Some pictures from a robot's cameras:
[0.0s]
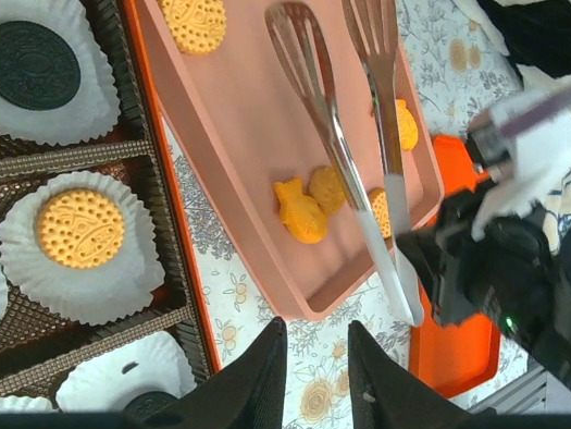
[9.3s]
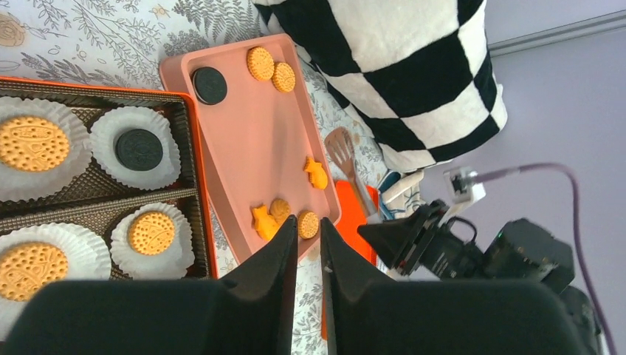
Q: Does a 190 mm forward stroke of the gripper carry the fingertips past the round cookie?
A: Yep.
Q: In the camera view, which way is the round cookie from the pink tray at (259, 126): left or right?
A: left
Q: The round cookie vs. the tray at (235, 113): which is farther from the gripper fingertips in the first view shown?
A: tray
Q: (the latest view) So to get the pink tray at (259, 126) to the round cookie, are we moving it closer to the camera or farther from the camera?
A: closer
